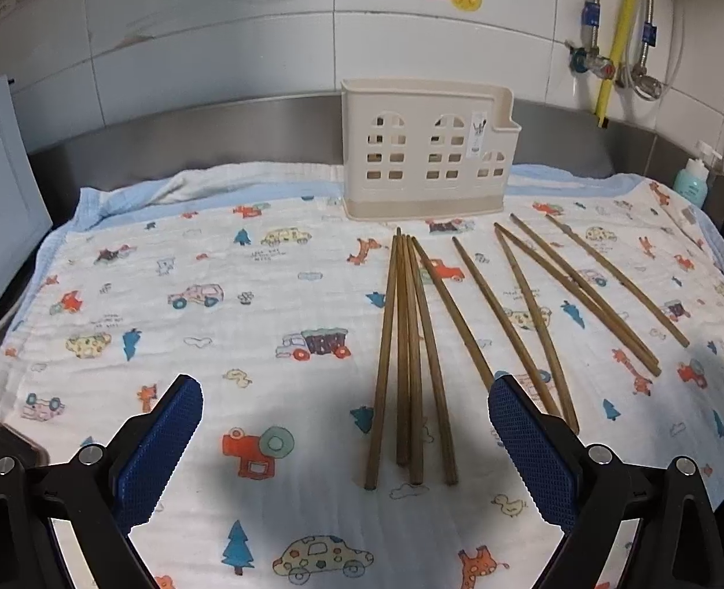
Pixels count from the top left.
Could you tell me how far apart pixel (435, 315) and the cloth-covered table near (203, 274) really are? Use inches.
8.3 inches
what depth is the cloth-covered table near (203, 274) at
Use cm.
30.7 centimetres, roughly.
